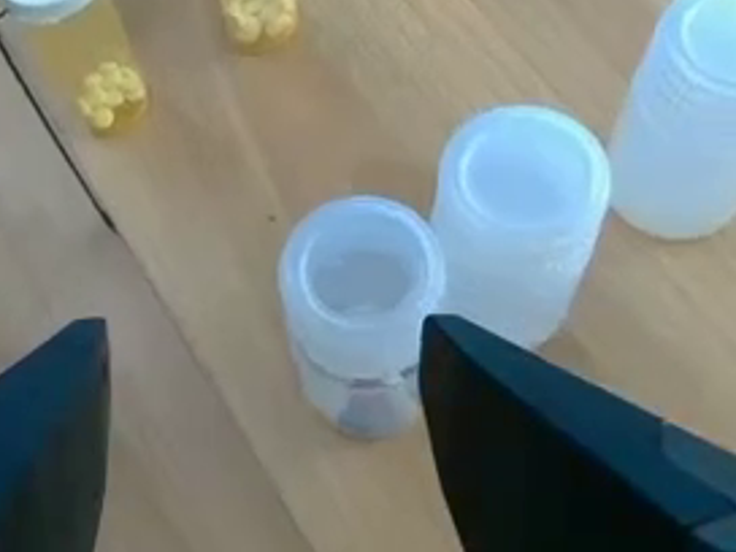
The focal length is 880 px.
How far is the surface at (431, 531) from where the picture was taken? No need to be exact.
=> 21 cm
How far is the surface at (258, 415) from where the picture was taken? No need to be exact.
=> 22 cm
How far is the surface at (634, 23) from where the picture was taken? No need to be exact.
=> 26 cm
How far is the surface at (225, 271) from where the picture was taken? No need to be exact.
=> 23 cm
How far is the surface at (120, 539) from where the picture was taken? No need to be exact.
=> 35 cm
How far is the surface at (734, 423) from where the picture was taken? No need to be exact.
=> 22 cm
